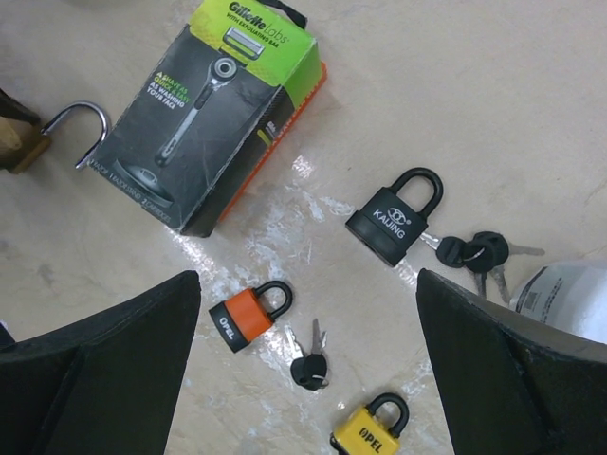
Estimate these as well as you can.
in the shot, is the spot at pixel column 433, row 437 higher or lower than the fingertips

lower

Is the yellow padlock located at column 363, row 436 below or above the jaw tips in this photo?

below

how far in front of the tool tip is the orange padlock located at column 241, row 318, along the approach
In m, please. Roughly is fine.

approx. 0.07 m

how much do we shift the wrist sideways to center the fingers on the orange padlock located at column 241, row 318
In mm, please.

60 mm to the left

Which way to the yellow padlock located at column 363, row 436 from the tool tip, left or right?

right

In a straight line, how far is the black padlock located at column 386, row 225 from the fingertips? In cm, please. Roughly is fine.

approx. 18 cm

